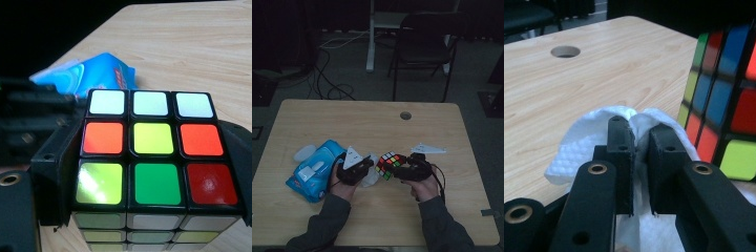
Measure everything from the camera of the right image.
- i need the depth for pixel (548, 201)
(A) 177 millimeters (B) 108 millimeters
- A
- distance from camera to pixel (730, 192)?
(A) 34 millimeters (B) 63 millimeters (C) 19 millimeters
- B
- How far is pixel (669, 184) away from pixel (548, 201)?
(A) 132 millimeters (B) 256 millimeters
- A
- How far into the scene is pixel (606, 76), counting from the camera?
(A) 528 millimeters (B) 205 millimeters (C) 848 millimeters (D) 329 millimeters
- D
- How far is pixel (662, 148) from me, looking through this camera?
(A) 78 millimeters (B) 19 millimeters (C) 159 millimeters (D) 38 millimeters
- A
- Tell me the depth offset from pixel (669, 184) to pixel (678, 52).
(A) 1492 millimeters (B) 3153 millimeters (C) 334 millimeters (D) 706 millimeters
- C
